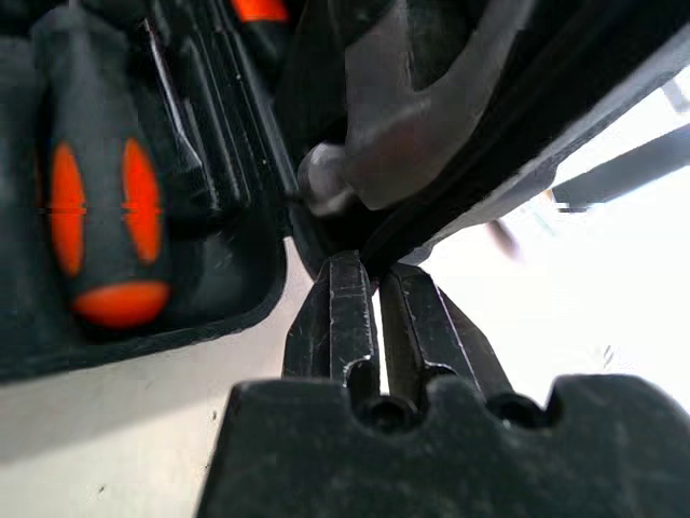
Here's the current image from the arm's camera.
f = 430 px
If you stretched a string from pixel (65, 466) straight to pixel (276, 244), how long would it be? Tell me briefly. Close to 0.090 metres.
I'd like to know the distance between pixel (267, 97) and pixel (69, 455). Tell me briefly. About 0.129 metres, straight-line.
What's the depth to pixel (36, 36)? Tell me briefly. 0.135 metres.
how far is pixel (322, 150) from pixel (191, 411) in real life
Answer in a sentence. That's roughly 0.097 metres.
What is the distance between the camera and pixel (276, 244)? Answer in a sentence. It's about 0.152 metres away.
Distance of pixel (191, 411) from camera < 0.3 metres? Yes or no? Yes
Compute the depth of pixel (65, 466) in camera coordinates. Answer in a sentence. It's 0.115 metres away.
